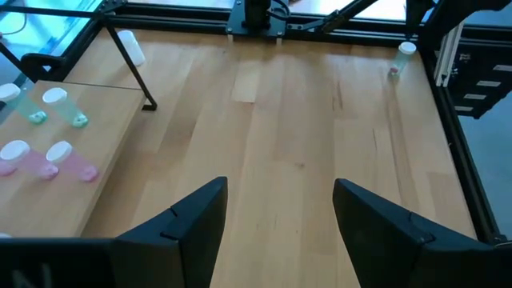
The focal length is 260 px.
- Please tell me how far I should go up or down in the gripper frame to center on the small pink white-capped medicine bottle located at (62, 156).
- For the arm to point straight at the small pink white-capped medicine bottle located at (62, 156), its up/down shift in the end effector's frame is 5.4 centimetres down.
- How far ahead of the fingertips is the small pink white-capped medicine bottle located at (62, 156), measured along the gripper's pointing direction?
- About 17.1 centimetres.
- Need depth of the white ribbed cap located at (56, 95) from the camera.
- I'd estimate 34.2 centimetres.
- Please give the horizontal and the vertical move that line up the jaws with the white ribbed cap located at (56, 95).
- 28.1 centimetres to the left and 0.2 centimetres up to line up with the white ribbed cap located at (56, 95).
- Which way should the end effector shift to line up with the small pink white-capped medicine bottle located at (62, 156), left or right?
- Left, no doubt.
